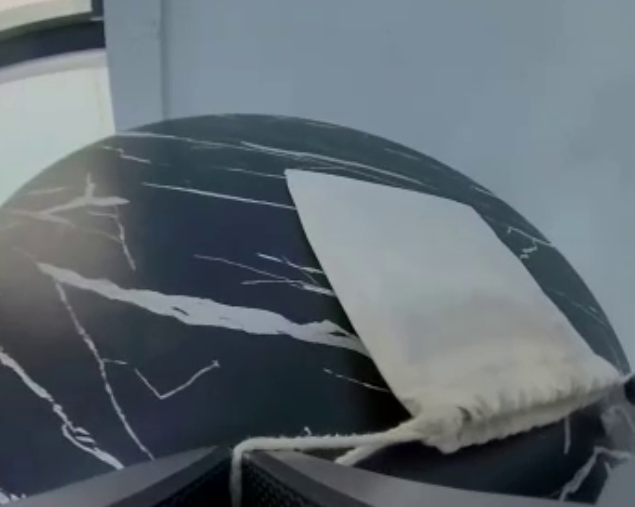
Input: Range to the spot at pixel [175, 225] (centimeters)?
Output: 20.8 centimeters.
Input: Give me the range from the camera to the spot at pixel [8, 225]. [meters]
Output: 0.153 meters.
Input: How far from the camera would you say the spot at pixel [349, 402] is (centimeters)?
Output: 13.6 centimeters.
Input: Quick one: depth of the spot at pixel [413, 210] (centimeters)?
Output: 32.7 centimeters.
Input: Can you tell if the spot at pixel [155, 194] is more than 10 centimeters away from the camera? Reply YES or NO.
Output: YES.
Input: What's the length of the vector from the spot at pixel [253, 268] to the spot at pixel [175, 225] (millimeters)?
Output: 79 millimeters.
